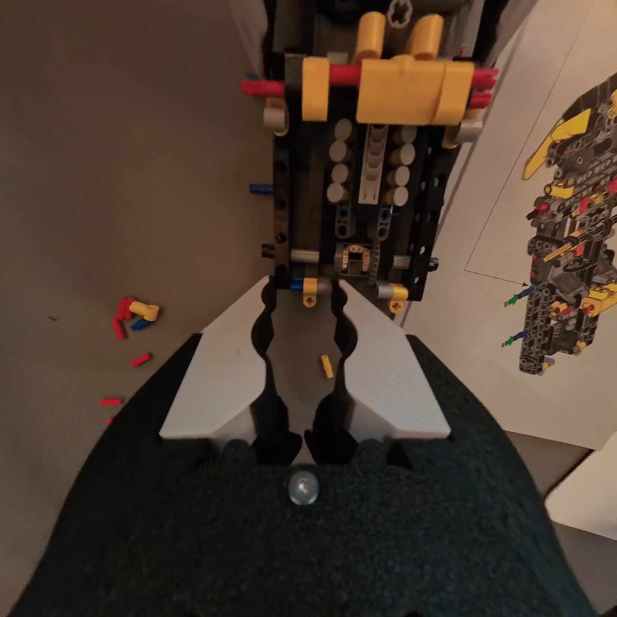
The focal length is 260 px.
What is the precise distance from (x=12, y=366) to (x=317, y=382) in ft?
0.734

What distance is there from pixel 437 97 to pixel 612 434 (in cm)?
27.8

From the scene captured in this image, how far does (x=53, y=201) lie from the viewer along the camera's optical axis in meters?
0.151

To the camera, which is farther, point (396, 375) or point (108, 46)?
point (108, 46)

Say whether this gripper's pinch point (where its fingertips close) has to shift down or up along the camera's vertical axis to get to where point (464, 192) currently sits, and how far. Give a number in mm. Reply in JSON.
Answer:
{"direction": "up", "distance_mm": 49}

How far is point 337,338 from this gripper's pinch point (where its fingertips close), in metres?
0.051

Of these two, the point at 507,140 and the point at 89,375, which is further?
the point at 89,375

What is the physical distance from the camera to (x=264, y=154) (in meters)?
0.140

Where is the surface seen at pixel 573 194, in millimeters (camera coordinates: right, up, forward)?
(145, 62, 142)

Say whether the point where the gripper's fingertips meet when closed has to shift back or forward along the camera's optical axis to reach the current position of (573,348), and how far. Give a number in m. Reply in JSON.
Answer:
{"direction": "forward", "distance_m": 0.022}

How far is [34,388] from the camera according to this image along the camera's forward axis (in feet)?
0.644

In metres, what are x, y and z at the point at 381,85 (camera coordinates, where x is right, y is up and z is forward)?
(0.022, 0.067, 0.078)

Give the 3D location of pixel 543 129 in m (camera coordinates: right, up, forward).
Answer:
(0.119, 0.091, 0.132)

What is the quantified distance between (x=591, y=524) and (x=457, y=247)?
295mm

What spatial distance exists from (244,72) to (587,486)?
1.267 feet

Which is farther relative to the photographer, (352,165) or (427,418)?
(352,165)

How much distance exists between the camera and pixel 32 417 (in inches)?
8.09

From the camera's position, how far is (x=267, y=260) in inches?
6.29

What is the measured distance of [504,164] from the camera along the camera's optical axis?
13.8cm

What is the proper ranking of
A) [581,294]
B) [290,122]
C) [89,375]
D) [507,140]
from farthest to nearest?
[89,375] > [581,294] > [507,140] > [290,122]

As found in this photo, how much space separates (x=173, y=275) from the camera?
0.165 metres

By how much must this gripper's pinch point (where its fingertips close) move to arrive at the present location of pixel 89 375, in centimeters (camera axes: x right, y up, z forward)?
(-16.1, -6.5, 3.9)

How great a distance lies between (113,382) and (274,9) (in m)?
0.231

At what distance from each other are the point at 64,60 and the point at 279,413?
0.236 metres

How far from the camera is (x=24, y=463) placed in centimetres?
22.3

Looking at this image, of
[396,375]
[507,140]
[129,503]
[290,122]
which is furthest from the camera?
[507,140]

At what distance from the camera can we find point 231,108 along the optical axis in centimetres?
13.3
